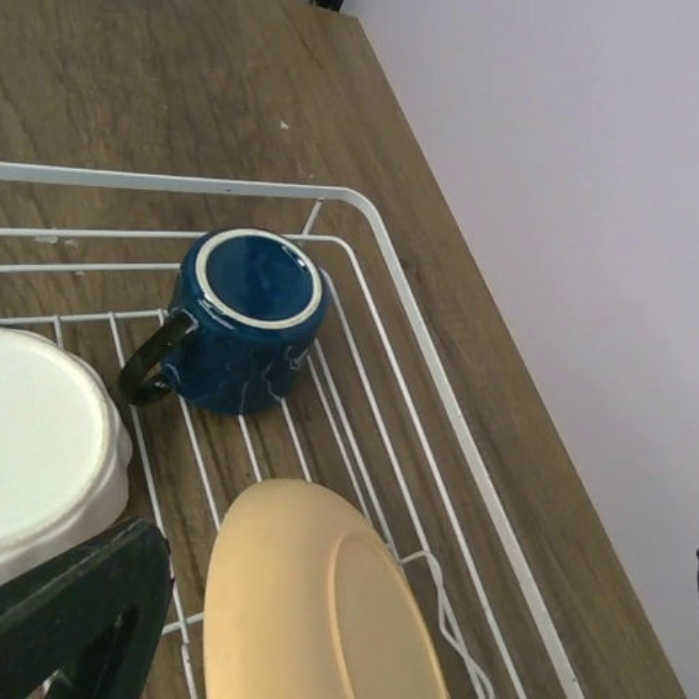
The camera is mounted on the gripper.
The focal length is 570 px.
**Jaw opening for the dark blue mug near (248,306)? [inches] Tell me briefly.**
The dark blue mug near (248,306) measures 3.2 in across.

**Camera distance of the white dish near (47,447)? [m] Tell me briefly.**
In this image, the depth of the white dish near (47,447) is roughly 0.259 m.

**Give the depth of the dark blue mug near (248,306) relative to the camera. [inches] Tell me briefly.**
The dark blue mug near (248,306) appears at a camera distance of 12.0 in.

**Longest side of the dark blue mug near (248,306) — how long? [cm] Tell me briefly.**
End to end, the dark blue mug near (248,306) spans about 11.3 cm.

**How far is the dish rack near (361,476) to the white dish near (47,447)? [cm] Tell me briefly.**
Straight-line distance, the dish rack near (361,476) to the white dish near (47,447): 20.0 cm.

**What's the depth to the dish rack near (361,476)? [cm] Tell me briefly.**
The depth of the dish rack near (361,476) is 40.5 cm.

